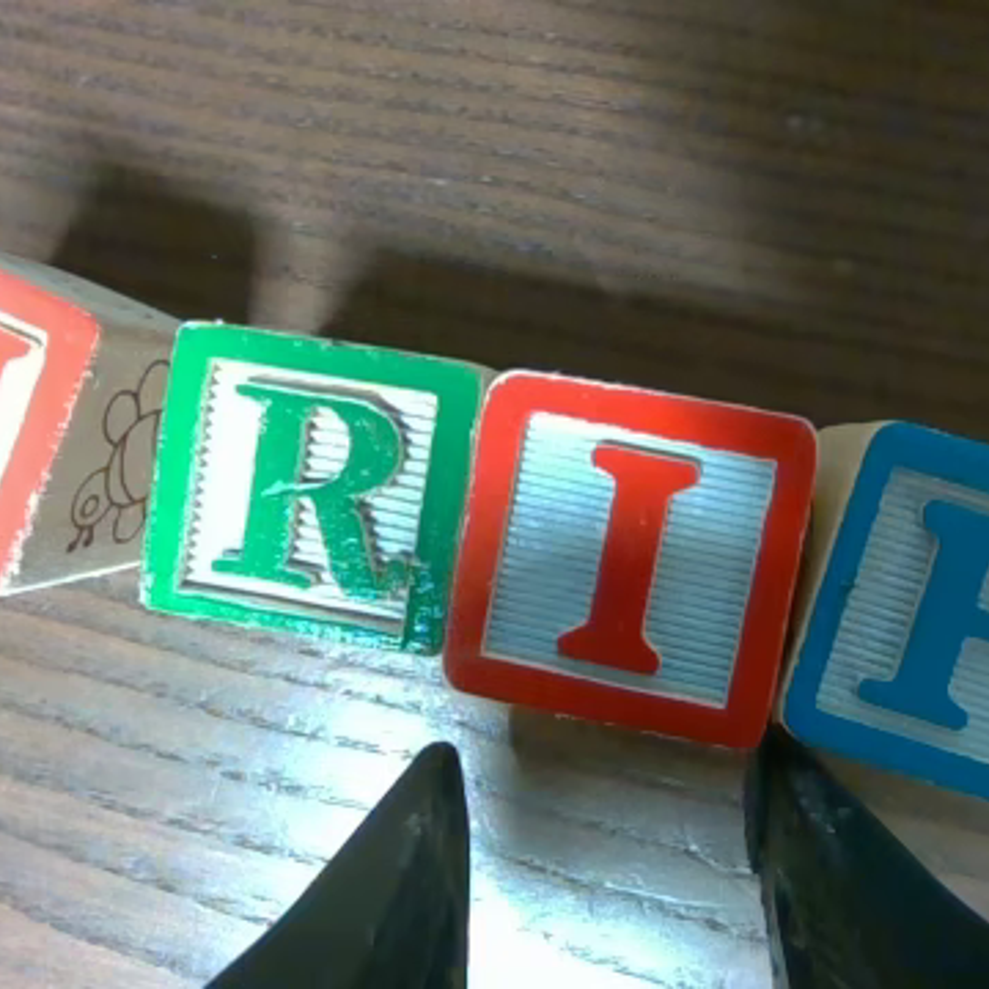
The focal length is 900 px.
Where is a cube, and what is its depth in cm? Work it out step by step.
Location: (317, 427)
Edges: (159, 464), (460, 512)
Size in pixels = √((460 - 159)² + (512 - 464)²) = 305 px
True size ≈ 2.9 cm
Distance = focal length · true size / size in pixels = 900 · 2.9 / 305 = 8.6 cm
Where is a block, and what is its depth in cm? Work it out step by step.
Location: (641, 484)
Edges: (466, 527), (793, 587)
Size in pixels = √((793 - 466)² + (587 - 527)²) = 332 px
True size ≈ 2.9 cm
Distance = focal length · true size / size in pixels = 900 · 2.9 / 332 = 7.9 cm
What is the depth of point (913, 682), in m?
0.077
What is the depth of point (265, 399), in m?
0.082
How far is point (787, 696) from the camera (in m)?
0.078
